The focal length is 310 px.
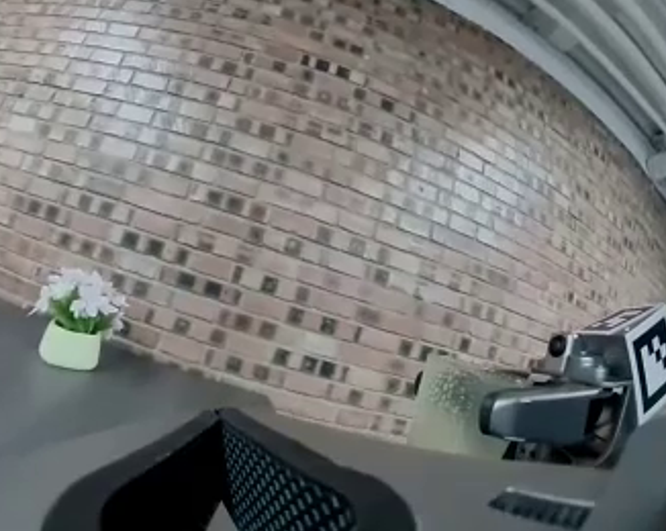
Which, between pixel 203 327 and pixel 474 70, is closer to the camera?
pixel 203 327

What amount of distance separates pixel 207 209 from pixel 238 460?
2.562 ft

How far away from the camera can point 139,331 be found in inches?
27.59

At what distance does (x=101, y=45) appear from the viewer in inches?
25.91

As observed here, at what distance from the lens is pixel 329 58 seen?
3.038 feet

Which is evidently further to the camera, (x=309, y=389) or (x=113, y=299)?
(x=309, y=389)

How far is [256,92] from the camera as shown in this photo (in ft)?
2.734

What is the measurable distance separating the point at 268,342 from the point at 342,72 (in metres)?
0.879

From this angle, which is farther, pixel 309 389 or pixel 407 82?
pixel 407 82

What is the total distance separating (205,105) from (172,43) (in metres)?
0.264

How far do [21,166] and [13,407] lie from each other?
76.3 cm

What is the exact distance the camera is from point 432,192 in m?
1.024

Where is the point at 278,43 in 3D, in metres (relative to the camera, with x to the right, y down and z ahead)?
(-0.133, -0.724, 0.867)

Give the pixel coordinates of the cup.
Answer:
(450, 403)

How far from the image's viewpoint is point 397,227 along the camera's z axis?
0.971 m

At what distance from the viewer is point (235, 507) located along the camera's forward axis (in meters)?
0.084

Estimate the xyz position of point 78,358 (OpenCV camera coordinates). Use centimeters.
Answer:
(-48.0, 19.6, 45.3)

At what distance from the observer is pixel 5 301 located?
0.532m
